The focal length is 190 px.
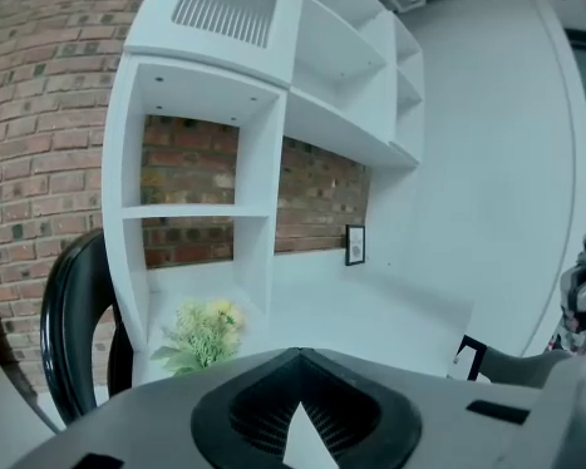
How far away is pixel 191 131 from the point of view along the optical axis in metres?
0.495

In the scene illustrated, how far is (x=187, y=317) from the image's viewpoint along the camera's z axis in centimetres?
23.8

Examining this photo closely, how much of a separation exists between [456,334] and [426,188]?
0.584m

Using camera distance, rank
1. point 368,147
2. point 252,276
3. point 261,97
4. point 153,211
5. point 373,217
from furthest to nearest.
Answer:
point 373,217
point 368,147
point 252,276
point 261,97
point 153,211

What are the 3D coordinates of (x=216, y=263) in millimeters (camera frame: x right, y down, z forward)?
(-233, 87, 547)

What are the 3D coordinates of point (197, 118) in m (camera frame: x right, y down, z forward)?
(-0.241, -0.304, 0.427)

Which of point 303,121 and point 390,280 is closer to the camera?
point 303,121

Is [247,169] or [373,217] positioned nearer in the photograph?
[247,169]

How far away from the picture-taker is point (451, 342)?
13.14 inches

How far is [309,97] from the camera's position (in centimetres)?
36.8

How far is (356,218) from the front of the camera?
3.347 ft

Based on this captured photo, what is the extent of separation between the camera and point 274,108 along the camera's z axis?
348mm

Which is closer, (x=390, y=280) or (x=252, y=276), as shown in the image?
(x=252, y=276)

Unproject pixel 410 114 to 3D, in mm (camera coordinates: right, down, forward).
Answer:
(514, -545, 701)

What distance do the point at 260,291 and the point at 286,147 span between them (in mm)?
538

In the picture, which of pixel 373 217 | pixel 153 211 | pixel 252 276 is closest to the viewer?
pixel 153 211

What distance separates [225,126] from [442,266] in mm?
953

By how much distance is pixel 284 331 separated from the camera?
1.219 ft

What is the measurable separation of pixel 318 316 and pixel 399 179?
28.41 inches

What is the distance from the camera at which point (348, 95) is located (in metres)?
0.654

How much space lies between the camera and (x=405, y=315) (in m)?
0.465

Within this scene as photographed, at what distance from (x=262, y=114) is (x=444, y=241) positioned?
2.555 feet

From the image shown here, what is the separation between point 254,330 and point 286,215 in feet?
1.568
